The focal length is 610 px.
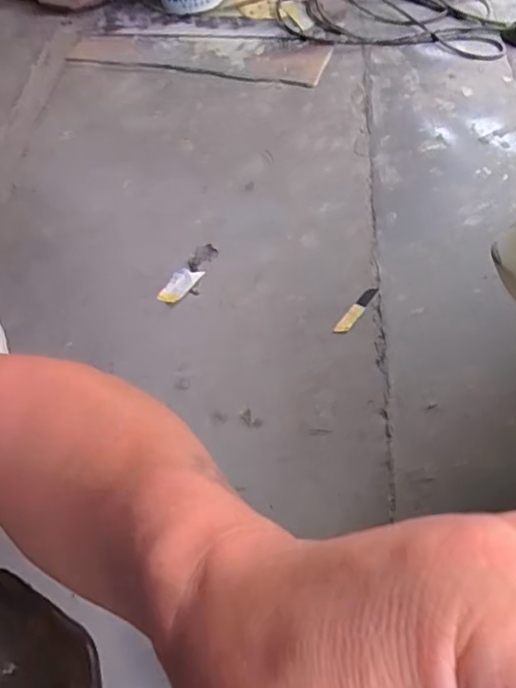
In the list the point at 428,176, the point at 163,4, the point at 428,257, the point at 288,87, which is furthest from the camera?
the point at 163,4

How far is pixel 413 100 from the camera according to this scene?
1.071 m

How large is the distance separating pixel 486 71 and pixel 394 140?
0.291m

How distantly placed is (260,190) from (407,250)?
0.814 ft

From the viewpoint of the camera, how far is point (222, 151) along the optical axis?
3.275 feet

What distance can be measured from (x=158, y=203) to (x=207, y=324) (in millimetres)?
225

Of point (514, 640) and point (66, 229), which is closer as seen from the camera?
point (514, 640)

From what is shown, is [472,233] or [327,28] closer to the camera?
[472,233]

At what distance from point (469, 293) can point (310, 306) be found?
9.06 inches

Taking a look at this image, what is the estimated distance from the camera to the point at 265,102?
3.512 ft

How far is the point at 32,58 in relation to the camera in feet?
3.872

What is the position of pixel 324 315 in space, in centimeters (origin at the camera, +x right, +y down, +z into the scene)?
(8.9, -3.8, 80.2)

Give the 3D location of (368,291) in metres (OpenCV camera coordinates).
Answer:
(0.150, -0.072, 0.819)

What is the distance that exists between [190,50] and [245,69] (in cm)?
11.2

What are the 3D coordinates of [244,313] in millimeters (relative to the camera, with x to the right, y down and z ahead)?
(-17, -42, 820)

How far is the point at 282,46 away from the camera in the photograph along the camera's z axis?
1.132 m

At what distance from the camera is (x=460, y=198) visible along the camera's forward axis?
91.2 cm

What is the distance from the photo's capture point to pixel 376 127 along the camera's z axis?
1025 mm

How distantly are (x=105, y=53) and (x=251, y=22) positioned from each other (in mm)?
291

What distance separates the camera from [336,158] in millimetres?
974

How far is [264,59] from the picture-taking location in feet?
3.646

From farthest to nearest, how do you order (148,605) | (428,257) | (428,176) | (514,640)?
(428,176)
(428,257)
(148,605)
(514,640)

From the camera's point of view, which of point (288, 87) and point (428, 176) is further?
point (288, 87)
